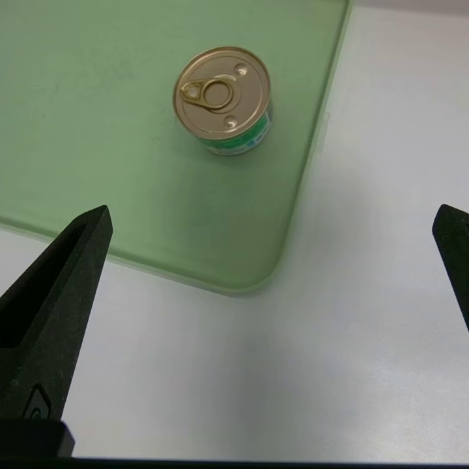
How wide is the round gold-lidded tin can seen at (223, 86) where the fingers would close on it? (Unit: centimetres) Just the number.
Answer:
6.4
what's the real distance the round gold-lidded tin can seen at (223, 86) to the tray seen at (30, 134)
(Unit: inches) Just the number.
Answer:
6.9
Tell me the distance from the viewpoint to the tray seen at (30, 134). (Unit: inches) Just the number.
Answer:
13.7
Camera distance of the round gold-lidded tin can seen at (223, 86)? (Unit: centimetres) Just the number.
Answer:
28.0
